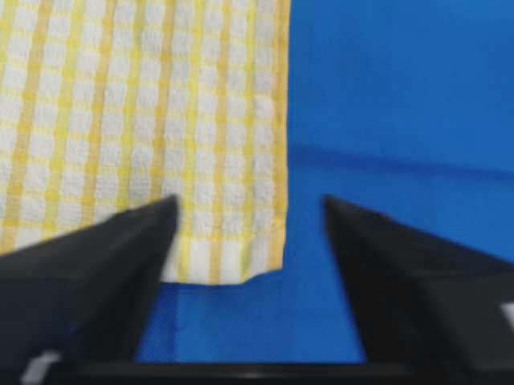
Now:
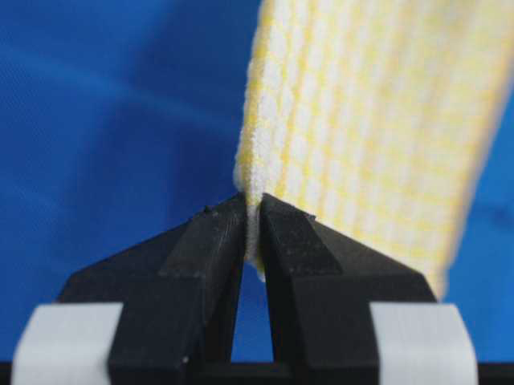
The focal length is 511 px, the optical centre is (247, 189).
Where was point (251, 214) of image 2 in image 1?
moved
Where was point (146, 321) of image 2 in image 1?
on the gripper
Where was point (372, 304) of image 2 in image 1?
on the gripper
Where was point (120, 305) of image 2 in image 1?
on the gripper
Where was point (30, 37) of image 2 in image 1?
out of view
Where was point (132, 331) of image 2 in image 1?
on the gripper
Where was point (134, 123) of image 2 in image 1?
out of view
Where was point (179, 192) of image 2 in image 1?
out of view
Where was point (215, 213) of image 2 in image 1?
on the gripper
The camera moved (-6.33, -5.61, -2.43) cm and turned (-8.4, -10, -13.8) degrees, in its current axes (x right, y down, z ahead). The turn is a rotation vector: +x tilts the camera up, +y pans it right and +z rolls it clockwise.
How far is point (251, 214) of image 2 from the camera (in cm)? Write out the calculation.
In image 1: it moved, so can't triangulate
Depth by eye ≈ 13.8 cm
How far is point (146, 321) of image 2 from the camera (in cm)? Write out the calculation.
In image 1: it moves with the camera, so can't triangulate
Depth by eye ≈ 7.4 cm
